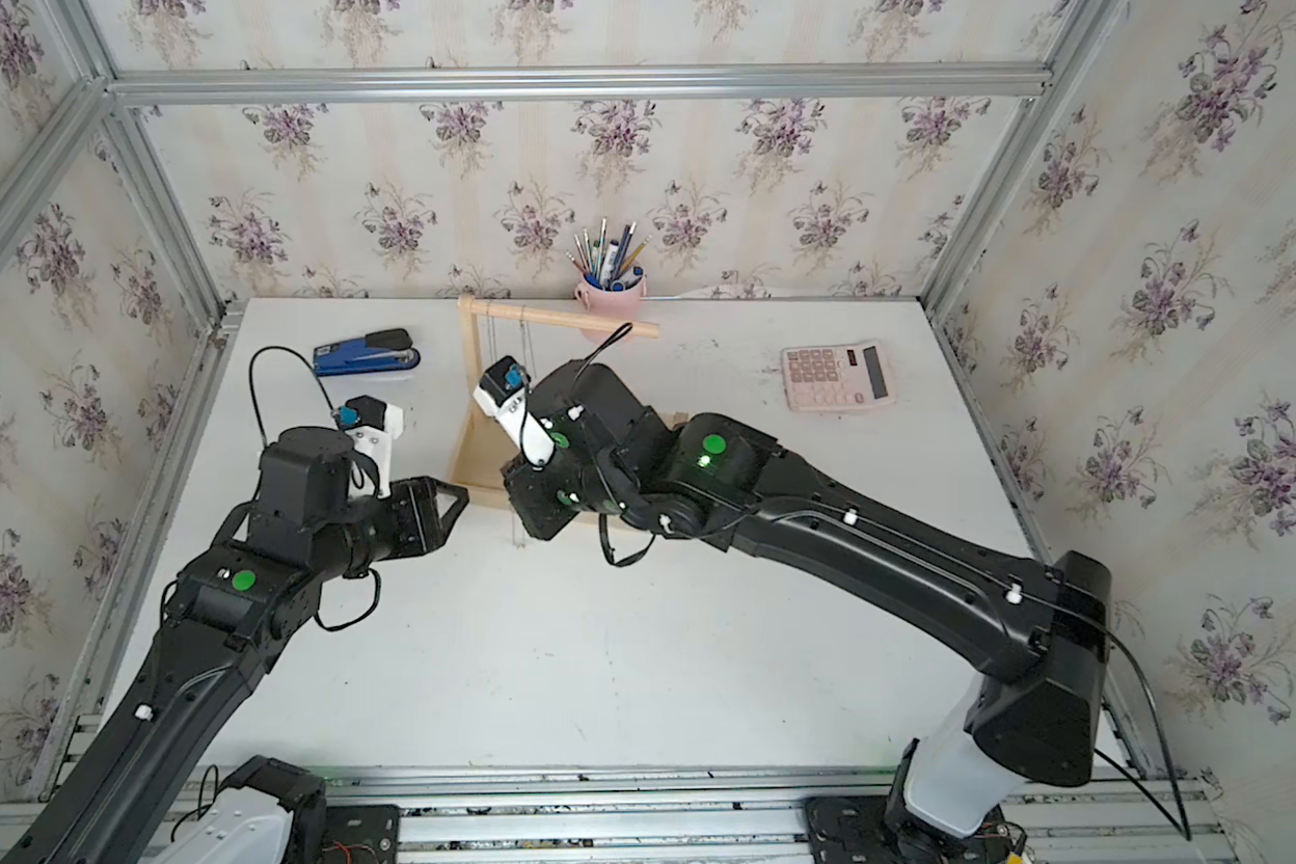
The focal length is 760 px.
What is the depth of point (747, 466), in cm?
50.2
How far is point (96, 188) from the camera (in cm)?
97.4
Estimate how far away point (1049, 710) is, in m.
0.418
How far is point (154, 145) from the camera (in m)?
1.027
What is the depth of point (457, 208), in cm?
112.6
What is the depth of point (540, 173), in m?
1.102
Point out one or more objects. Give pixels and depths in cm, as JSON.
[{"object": "pink calculator", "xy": [818, 379], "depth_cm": 111.6}]
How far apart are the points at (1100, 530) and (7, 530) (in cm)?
125.8
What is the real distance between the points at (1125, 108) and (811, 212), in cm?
39.2
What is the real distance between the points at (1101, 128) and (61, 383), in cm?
129.2
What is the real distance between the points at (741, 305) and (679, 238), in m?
0.169
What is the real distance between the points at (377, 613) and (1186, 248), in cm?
90.7
